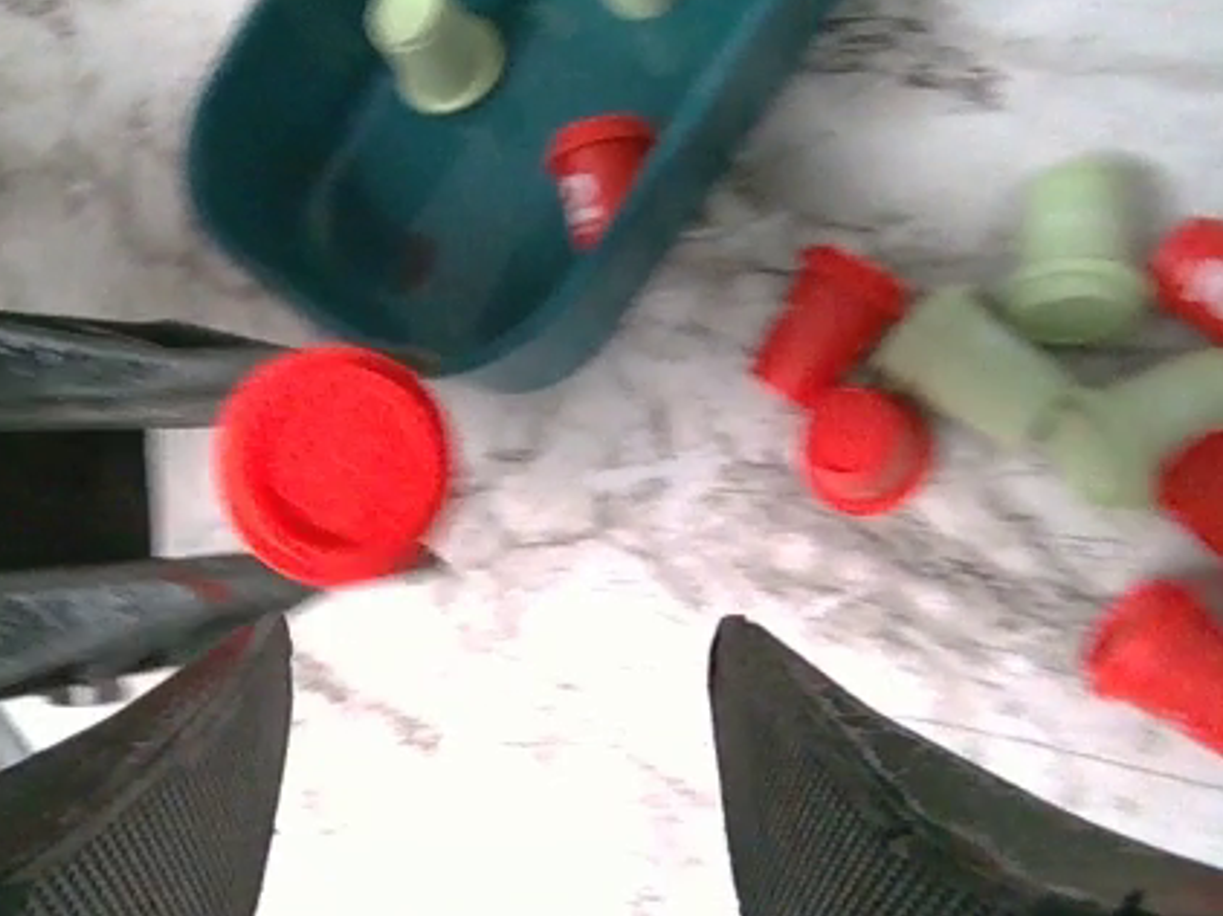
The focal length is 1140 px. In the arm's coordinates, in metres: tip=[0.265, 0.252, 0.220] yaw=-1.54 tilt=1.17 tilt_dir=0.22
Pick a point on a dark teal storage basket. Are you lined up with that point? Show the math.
Dark teal storage basket: pixel (404, 227)
Going straight down, the gripper lands at: (786, 742)
Gap right in the picture ≈ -0.122 m
Gap up in the picture ≈ 0.184 m
Picture right, in the arm's axes = (cos(yaw), sin(yaw)) = (cos(-1.54), sin(-1.54)) = (0.031, -1.000)
Picture up, in the arm's axes = (-sin(yaw), cos(yaw)) = (1.000, 0.031)
Move = gap right × picture right + gap up × picture up = -0.122 × (0.031, -1.000) + 0.184 × (1.000, 0.031) = (0.180, 0.128) m
Goal = tip + move = (0.265, 0.252) + (0.180, 0.128) = (0.445, 0.380) m
Length of the move = √(0.180² + 0.128²) = 0.221 m
Lined up (within 0.02 m)? 0.221 ≥ 0.02, so no
